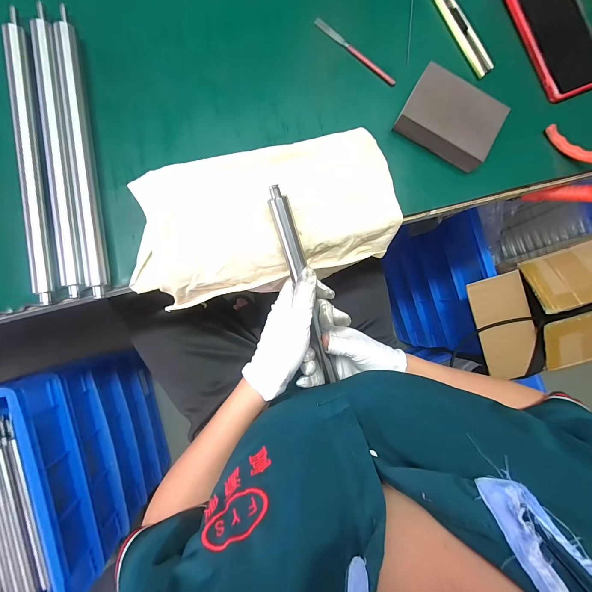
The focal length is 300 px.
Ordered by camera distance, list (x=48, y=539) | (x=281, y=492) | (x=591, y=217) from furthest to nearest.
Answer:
(x=591, y=217) → (x=48, y=539) → (x=281, y=492)

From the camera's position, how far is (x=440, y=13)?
319mm

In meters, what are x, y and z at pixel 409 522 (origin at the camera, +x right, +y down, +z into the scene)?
(0.067, 0.134, 0.175)

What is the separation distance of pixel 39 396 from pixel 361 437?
0.613 m

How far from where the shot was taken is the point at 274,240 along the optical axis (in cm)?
29.1

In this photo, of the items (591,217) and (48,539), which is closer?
(48,539)

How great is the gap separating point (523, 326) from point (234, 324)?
0.505 meters

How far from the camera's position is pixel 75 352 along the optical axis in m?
1.370

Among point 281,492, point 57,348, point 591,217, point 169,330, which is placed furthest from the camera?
point 57,348

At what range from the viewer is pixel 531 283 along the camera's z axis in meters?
0.496

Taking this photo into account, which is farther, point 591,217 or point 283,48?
point 591,217

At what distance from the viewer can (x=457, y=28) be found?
1.045ft

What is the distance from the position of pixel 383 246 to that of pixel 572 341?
1.419ft

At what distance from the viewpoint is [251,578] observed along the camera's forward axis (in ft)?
0.550

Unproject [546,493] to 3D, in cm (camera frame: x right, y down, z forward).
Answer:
(14.0, 11.1, 16.5)

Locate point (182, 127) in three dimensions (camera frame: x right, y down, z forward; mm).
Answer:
(-114, -169, 297)

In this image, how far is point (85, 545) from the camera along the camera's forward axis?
0.540 meters

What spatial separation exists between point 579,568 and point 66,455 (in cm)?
72.7

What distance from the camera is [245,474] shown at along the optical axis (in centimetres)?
22.2

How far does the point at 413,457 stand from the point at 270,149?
0.288 metres

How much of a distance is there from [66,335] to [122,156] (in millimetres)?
1415

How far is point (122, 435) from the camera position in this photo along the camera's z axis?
2.453 ft

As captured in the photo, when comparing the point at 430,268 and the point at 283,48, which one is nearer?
the point at 283,48
